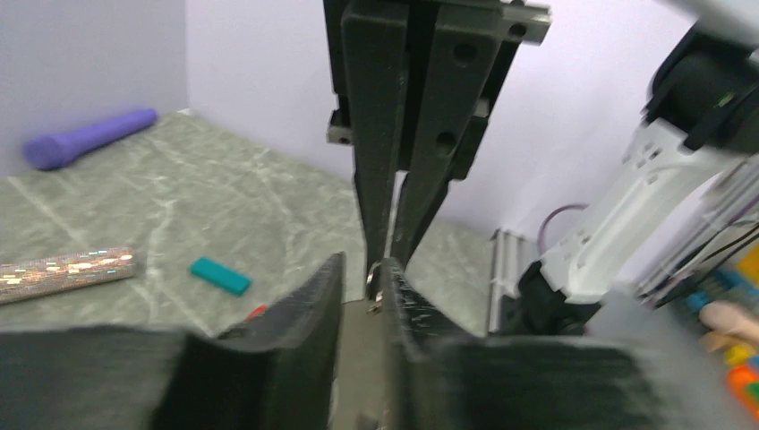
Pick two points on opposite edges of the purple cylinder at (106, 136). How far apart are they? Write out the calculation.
True size ≈ 20.9 cm
Edges: (26, 158), (150, 125)
Size in pixels = √((150 − 26)² + (158 − 125)²) = 128 px
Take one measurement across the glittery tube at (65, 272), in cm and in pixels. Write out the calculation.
True size ≈ 3.9 cm
Edges: (62, 255), (69, 289)
Size in pixels = √((69 − 62)² + (289 − 255)²) = 35 px
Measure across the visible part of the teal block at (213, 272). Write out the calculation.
True size ≈ 7.6 cm
Edges: (194, 263), (246, 288)
Size in pixels = √((246 − 194)² + (288 − 263)²) = 58 px
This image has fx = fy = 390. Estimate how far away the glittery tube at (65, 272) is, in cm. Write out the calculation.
Depth = focal length × true size / size in pixels = 390 × 3.9 / 35 = 43.5 cm
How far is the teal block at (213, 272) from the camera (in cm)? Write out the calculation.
Depth = focal length × true size / size in pixels = 390 × 7.6 / 58 = 51.1 cm
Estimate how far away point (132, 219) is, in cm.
54.1
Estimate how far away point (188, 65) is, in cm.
78.6
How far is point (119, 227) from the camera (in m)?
0.523
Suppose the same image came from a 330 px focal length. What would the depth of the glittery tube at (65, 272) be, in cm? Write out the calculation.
Depth = focal length × true size / size in pixels = 330 × 3.9 / 35 = 36.8 cm
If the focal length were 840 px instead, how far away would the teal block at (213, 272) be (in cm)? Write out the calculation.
Depth = focal length × true size / size in pixels = 840 × 7.6 / 58 = 110.1 cm
